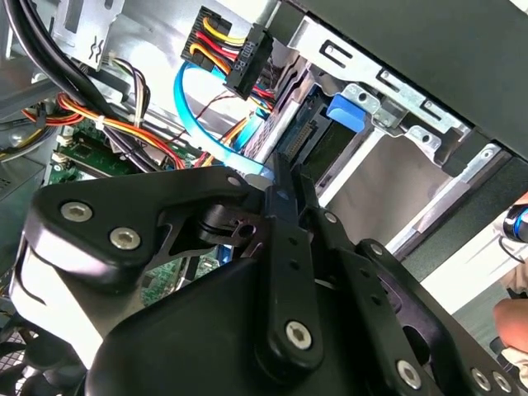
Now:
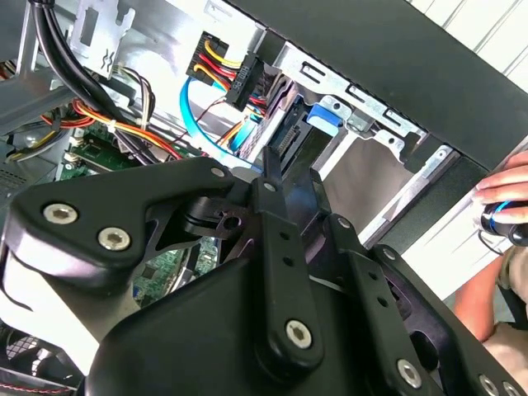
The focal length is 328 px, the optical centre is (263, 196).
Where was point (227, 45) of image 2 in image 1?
[230, 24]
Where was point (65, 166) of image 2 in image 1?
[54, 167]
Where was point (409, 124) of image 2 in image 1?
[451, 118]
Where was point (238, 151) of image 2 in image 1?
[242, 151]
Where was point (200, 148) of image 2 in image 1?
[199, 148]
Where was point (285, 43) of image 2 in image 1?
[304, 17]
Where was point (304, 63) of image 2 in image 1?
[327, 43]
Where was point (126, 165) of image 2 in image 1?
[120, 167]
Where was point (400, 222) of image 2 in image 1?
[434, 234]
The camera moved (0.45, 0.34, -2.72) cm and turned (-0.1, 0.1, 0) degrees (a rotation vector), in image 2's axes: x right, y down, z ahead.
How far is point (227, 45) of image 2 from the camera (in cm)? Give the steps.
Match in image 1: (230, 24)
Lens distortion: small
Without the rotation = (230, 24) rotated by (0.1, -0.1, 0) degrees = (229, 23)
Disparity in y = 23 - 45 = -22 px
Pixels from centre = 23 - 196 = -173 px
Depth = (focal length × move down - pixels from centre × move ahead) / disparity = (328 × 0.34 - (-173) × (-2.72)) / (-22) = (111.52 - 470.56) / (-22) = -359.04 / (-22) = 16.3 cm
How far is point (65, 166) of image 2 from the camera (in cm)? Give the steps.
Match in image 1: (54, 167)
Lens distortion: small
Without the rotation = (54, 167) rotated by (0.1, -0.1, 0) degrees = (53, 166)
Disparity in x = 53 - 65 = -12 px
Pixels from centre = 53 - 263 = -210 px
Depth = (focal length × move right - pixels from centre × move ahead) / disparity = (328 × 0.45 - (-210) × (-2.72)) / (-12) = (147.6 - 571.2) / (-12) = -423.6 / (-12) = 35.3 cm
